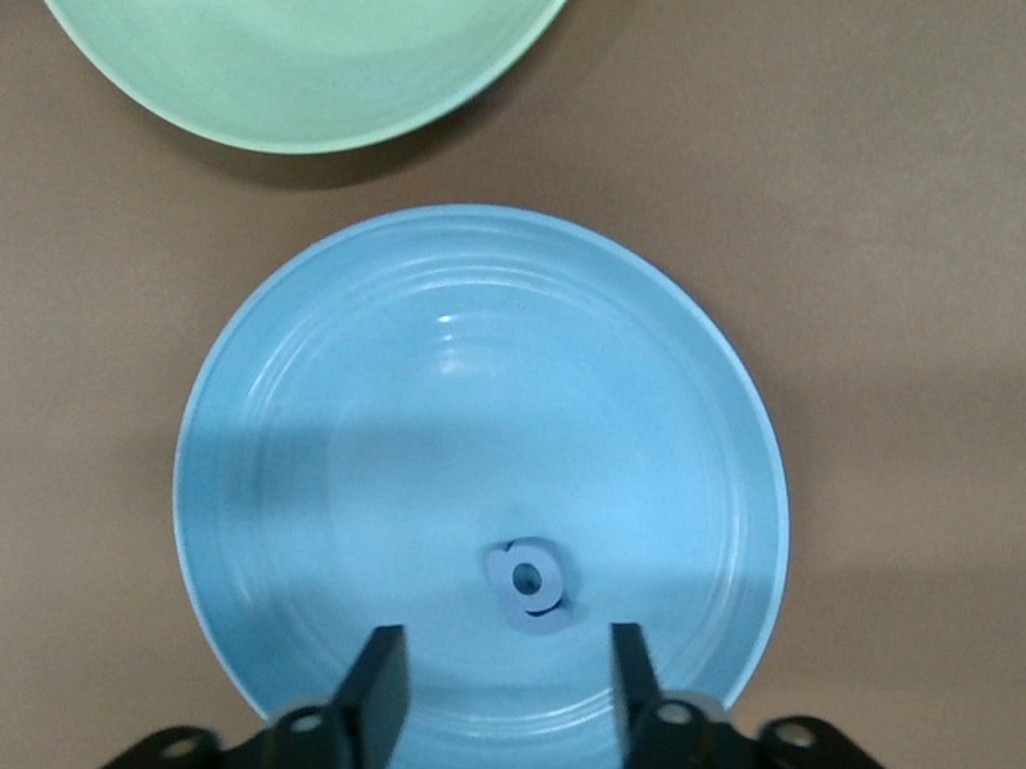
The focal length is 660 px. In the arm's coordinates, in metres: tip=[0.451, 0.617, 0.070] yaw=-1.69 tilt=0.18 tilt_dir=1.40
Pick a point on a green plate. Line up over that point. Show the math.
Green plate: pixel (260, 76)
Where the gripper would land: (548, 570)
Error right in the image ≈ -0.091 m
Error up in the image ≈ 0.163 m
Image right, in the arm's axes = (cos(yaw), sin(yaw)) = (cos(-1.69), sin(-1.69)) = (-0.119, -0.993)
Image up, in the arm's axes = (-sin(yaw), cos(yaw)) = (0.993, -0.119)
Move = error right * image right + error up * image up = -0.091 * (-0.119, -0.993) + 0.163 * (0.993, -0.119) = (0.173, 0.071) m
Target = tip + move = (0.451, 0.617) + (0.173, 0.071) = (0.624, 0.688) m
Distance to move = sqrt(0.173^2 + 0.071^2) = 0.187 m
Already lined up (within 0.02 m)? 0.187 >= 0.02, so no
